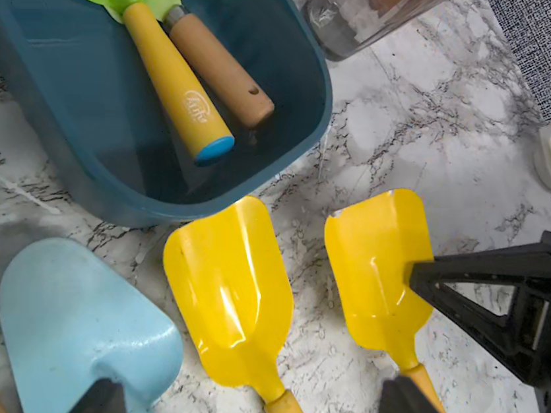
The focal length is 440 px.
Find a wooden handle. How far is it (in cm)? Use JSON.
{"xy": [217, 70], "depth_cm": 27.2}
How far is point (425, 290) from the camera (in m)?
0.265
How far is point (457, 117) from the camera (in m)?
0.471
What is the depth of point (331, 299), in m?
0.289
